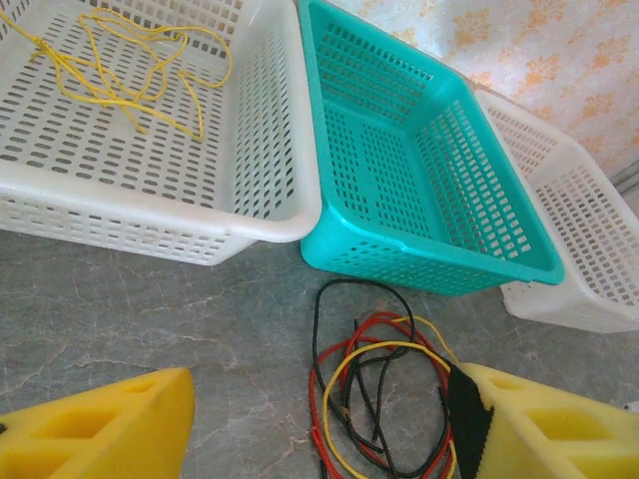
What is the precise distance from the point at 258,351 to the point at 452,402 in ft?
0.72

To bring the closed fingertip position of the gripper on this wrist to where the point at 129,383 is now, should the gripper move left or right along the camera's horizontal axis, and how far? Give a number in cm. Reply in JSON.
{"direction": "left", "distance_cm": 4.0}

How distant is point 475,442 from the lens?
0.255ft

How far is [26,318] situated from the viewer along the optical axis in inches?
9.23

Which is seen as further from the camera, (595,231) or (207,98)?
(595,231)

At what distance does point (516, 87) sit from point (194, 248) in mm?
560

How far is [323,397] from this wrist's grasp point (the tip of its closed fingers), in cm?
21.1

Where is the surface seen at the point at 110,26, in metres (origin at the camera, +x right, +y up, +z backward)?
(-0.214, 0.225, -0.408)

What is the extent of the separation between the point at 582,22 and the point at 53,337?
27.05 inches

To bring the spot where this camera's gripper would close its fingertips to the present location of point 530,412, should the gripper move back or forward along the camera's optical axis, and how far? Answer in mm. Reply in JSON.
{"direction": "back", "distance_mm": 25}

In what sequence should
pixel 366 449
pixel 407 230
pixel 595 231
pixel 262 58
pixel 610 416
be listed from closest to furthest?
pixel 610 416 < pixel 366 449 < pixel 262 58 < pixel 407 230 < pixel 595 231

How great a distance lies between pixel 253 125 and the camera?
36.4 cm

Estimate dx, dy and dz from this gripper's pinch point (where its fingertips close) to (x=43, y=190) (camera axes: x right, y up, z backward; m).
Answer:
(-0.123, 0.057, -0.082)

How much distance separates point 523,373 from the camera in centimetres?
42.0

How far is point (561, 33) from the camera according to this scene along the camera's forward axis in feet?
1.74

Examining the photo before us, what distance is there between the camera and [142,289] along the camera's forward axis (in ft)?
0.91

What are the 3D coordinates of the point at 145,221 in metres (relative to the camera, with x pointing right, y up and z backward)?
(-0.085, 0.010, -0.197)

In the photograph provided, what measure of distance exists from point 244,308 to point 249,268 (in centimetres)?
3.7

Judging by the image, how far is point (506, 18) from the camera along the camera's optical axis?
0.51m

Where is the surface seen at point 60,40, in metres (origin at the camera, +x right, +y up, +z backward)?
(-0.239, 0.188, -0.366)

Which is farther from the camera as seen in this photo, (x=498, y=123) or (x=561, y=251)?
(x=498, y=123)

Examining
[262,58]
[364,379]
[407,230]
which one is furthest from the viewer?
[407,230]

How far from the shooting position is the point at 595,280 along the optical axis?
566 mm

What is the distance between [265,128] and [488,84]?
0.41 m

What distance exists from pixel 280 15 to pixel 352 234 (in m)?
0.27

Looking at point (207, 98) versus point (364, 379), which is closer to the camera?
point (364, 379)

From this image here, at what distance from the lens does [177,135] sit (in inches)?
14.59
